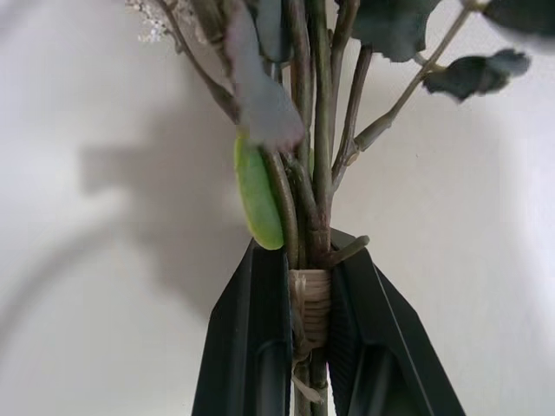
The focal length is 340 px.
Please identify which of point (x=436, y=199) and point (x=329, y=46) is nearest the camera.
Measured from the camera, the closer of point (x=436, y=199) and point (x=329, y=46) is point (x=329, y=46).

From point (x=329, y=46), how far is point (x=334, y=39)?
Straight-line distance, point (x=329, y=46) to point (x=334, y=39): 2 mm.

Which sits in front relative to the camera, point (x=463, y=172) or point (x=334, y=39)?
Checking point (x=463, y=172) against point (x=334, y=39), the one with less depth is point (x=334, y=39).

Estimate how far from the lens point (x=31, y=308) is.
Measured from the camera, point (x=31, y=308) is 112 mm away.

